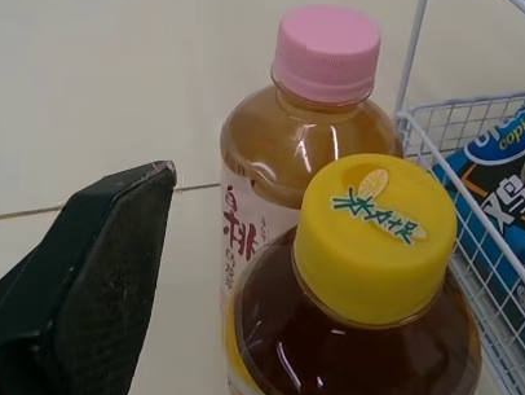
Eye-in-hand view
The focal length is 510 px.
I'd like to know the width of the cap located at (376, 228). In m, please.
around 0.027 m
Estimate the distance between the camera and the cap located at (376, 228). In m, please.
around 0.091 m
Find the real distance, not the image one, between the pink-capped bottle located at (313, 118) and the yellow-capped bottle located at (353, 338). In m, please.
around 0.067 m
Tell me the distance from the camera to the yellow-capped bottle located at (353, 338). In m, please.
around 0.100 m
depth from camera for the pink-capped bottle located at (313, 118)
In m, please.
around 0.150 m
